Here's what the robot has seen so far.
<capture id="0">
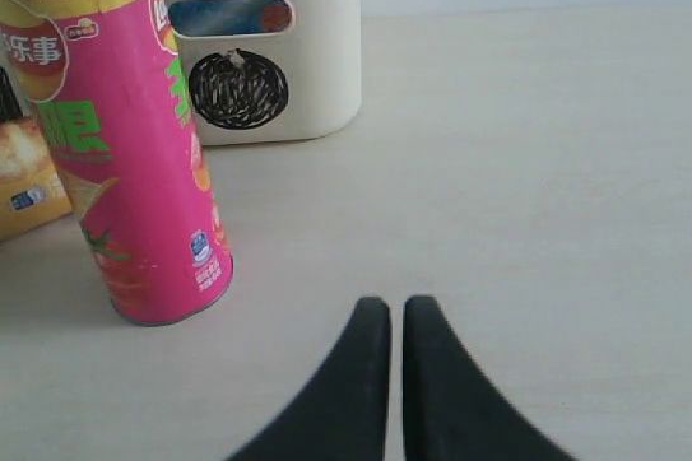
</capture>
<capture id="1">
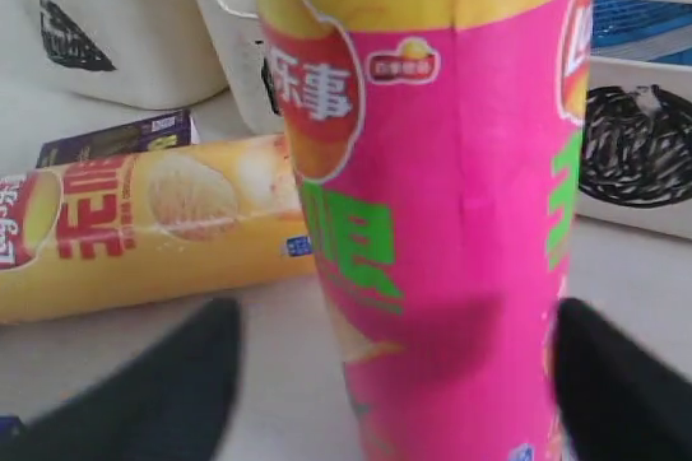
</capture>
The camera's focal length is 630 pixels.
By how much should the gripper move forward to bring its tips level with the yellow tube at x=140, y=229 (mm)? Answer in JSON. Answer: {"estimate_mm": 137}
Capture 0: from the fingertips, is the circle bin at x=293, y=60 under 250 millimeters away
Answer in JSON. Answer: {"estimate": false}
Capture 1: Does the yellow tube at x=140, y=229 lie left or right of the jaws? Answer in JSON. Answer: {"estimate": "left"}
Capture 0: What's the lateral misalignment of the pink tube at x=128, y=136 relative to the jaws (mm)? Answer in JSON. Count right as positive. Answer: {"right_mm": -113}
